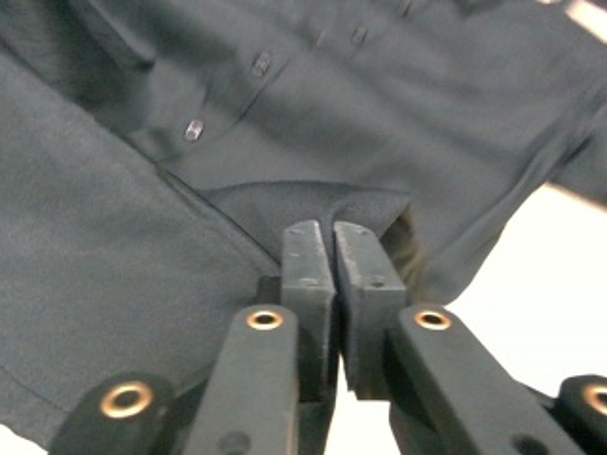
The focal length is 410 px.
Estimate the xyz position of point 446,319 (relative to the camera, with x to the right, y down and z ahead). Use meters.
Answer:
(0.025, 0.016, 0.074)

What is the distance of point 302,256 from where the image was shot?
9.4 cm

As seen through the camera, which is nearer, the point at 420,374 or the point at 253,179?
the point at 420,374

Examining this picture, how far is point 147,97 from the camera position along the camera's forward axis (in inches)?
11.36

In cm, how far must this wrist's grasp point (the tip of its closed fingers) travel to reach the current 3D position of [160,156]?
18.9

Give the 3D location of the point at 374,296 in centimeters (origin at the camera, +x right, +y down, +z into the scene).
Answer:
(1.4, 1.3, 8.0)

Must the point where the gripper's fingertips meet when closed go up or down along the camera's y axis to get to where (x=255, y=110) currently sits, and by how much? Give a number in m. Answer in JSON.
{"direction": "up", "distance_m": 0.093}

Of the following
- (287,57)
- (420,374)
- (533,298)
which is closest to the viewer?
(420,374)

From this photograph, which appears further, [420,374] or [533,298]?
[533,298]

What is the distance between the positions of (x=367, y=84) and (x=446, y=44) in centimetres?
10.4

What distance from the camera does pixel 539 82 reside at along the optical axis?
0.370m

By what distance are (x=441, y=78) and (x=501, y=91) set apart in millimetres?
54

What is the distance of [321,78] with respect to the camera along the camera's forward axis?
1.071 ft

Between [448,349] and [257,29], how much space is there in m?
0.323

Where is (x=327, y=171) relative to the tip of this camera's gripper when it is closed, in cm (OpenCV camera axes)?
(1.1, -4.7, 16.9)

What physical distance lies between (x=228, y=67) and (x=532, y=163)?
0.243 metres

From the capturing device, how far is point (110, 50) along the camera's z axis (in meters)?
0.295

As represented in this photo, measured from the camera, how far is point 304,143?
0.291 meters

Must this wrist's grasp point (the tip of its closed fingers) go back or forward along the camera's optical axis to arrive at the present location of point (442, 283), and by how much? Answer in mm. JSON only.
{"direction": "forward", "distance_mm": 140}

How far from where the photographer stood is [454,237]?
0.268m

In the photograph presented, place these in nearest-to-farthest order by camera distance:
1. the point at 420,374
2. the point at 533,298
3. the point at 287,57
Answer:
the point at 420,374, the point at 533,298, the point at 287,57

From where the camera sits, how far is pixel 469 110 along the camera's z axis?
33.6 cm

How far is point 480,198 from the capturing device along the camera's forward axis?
0.289 m

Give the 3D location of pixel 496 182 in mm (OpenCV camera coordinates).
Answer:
(137, -32, 299)

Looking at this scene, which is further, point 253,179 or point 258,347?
point 253,179

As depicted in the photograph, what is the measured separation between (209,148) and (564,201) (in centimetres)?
26.1

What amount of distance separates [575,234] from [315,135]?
19.8cm
